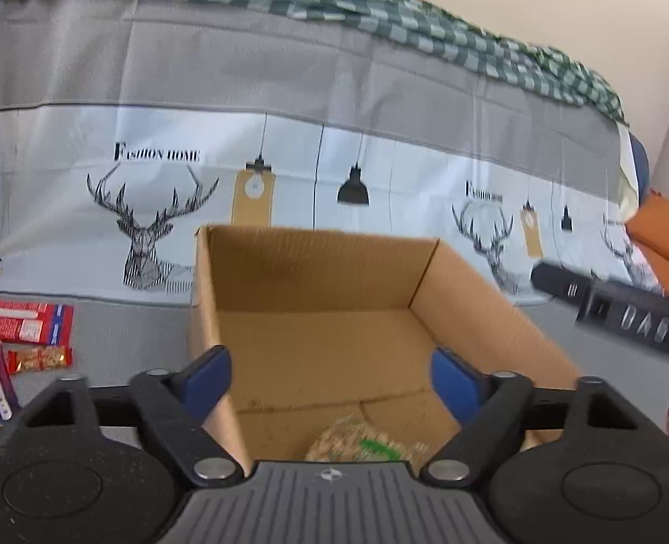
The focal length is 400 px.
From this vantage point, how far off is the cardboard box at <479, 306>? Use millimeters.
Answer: 403 mm
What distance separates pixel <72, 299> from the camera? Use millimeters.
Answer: 384 mm
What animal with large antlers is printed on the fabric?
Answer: A deer, or stag.
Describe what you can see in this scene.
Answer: A dark gripper with two fingers is in front of an open cardboard box that has a clear or pale packet with a green mark inside. A couple of red packets lie on the grey surface to the left. Behind the box is grey and white fabric printed with deer heads, hanging lamps and the words "Fashion Home", with a green and white checked cloth along the top.
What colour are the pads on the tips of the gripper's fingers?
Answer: The pads on the fingertips are blue.
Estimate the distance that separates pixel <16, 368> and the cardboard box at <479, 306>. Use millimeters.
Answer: 471 mm
